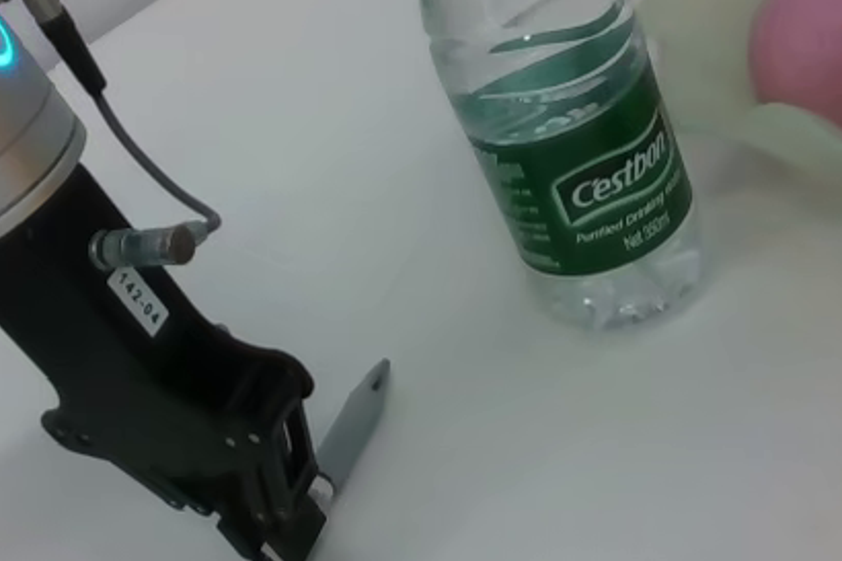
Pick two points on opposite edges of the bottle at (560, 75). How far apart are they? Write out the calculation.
Actual span ≈ 5.7 cm
Opposite edges: (454, 108), (646, 49)
Span in the image = √((646 - 454)² + (108 - 49)²) = 201 px
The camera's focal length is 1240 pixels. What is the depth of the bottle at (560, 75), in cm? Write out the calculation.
Distance = focal length × actual span / span in the image = 1240 × 5.7 / 201 = 35.2 cm
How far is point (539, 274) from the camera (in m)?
0.406
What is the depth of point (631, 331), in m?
0.408
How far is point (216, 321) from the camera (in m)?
0.519
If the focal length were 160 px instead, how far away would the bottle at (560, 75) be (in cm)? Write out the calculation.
Distance = focal length × actual span / span in the image = 160 × 5.7 / 201 = 4.5 cm
